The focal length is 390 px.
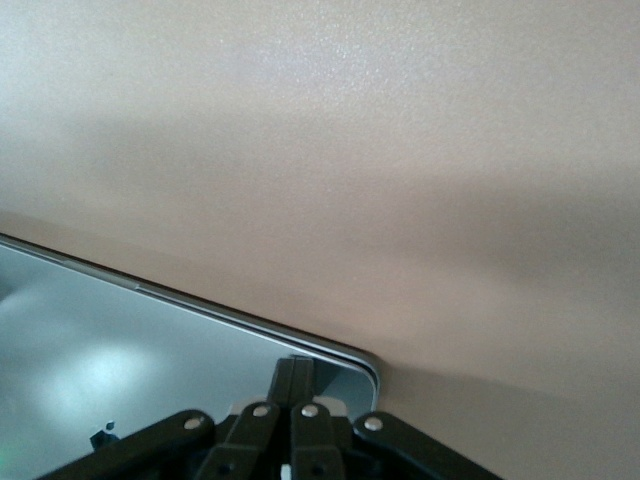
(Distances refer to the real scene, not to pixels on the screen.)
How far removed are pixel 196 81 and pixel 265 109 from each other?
34 millimetres

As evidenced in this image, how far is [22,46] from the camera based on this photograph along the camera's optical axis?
0.625 feet

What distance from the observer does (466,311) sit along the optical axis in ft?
0.470

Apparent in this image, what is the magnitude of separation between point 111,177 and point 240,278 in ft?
0.276

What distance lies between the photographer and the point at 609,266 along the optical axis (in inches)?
4.84

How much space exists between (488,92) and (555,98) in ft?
0.064

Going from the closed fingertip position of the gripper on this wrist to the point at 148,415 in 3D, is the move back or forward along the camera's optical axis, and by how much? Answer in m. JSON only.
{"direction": "forward", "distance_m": 0.050}

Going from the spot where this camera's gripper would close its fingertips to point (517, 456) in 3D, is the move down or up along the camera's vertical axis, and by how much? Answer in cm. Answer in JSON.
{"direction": "down", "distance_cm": 2.5}

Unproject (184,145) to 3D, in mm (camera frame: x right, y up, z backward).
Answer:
(-61, 42, -170)

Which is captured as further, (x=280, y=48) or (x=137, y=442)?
(x=280, y=48)

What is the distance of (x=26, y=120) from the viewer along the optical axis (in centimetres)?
20.3

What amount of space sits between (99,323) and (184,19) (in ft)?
0.523

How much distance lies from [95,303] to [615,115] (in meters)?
0.239

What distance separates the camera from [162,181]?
0.589 feet

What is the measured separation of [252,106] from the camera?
0.505 feet

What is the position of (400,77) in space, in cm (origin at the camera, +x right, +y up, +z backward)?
(2.7, 5.6, -13.1)

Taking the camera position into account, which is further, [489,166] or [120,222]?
[120,222]

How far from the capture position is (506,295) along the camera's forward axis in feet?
0.448

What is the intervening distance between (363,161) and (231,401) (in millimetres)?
131

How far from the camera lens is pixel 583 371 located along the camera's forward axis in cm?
13.4

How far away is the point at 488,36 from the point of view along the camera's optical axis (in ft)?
0.391

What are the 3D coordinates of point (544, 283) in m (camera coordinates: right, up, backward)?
(0.076, -0.014, -0.131)

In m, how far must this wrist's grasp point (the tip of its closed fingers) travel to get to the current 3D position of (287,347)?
0.015

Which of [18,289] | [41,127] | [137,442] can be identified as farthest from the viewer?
[18,289]

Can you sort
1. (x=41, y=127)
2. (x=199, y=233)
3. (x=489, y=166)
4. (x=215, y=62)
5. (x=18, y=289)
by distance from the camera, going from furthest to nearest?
1. (x=18, y=289)
2. (x=41, y=127)
3. (x=199, y=233)
4. (x=215, y=62)
5. (x=489, y=166)

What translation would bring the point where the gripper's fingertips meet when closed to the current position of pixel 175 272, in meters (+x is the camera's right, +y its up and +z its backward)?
(-0.062, 0.045, -0.026)

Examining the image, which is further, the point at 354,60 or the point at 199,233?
the point at 199,233
